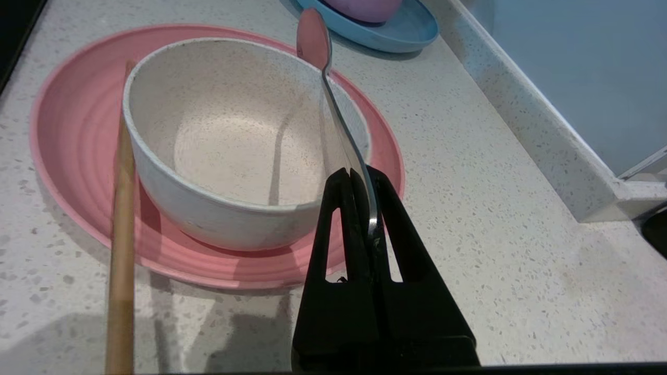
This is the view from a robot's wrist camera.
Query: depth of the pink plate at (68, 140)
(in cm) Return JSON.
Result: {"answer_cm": 16.3}
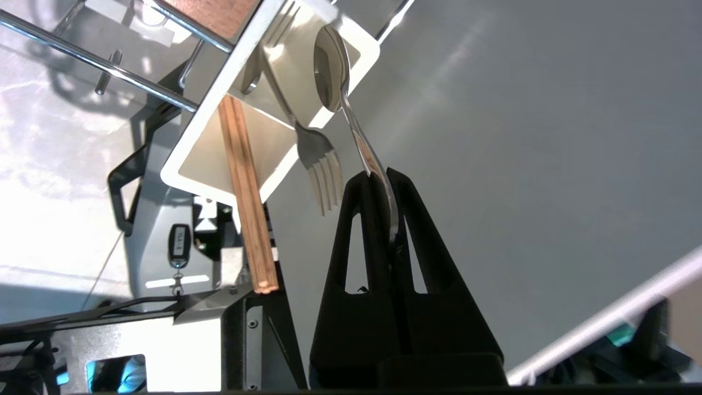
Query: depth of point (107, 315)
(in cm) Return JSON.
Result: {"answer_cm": 37.4}
